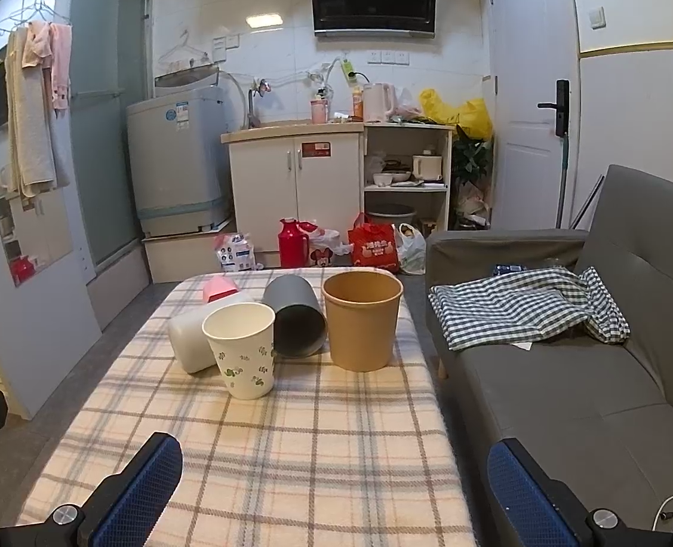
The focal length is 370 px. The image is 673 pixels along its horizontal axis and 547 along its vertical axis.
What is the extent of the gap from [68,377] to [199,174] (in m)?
1.179

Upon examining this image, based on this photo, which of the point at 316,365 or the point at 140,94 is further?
the point at 140,94

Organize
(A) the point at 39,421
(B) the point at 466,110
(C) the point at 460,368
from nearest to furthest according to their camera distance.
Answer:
(C) the point at 460,368 → (A) the point at 39,421 → (B) the point at 466,110

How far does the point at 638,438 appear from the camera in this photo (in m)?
0.457

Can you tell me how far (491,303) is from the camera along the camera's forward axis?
906mm

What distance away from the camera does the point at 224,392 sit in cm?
36.3

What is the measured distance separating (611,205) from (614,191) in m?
0.044

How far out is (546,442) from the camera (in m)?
0.498

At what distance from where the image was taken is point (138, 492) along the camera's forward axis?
0.069 meters

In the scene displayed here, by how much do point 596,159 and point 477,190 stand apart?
1074 millimetres

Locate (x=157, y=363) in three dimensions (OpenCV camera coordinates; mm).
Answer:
(-224, 106, 411)

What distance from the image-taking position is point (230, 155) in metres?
1.875

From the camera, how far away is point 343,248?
6.189ft

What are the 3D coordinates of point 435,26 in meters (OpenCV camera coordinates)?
(0.604, -1.595, 1.894)

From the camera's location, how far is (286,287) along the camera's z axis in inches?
17.47

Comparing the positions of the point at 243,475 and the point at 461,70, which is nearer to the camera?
the point at 243,475

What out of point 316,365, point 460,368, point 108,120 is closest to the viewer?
point 316,365

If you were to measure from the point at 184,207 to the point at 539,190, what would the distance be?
1792mm

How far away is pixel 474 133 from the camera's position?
188.9 centimetres

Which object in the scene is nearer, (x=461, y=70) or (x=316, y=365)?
(x=316, y=365)

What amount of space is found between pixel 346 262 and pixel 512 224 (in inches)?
36.59

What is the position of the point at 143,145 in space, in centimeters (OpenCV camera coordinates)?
(-103.4, -73.4, 172.5)

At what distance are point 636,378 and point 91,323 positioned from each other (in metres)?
1.974
